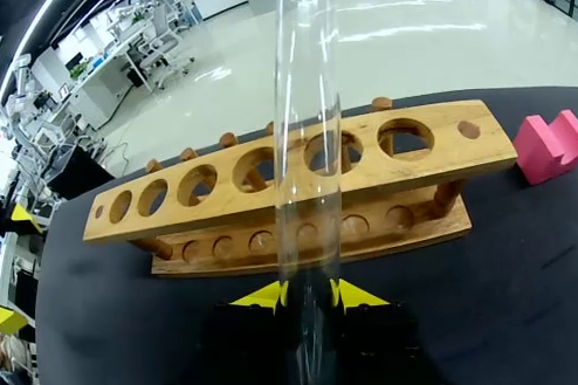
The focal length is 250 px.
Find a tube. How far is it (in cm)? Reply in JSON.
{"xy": [307, 104], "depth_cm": 7.7}
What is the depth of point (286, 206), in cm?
7.8
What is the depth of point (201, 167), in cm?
10.4
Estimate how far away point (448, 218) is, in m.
0.139
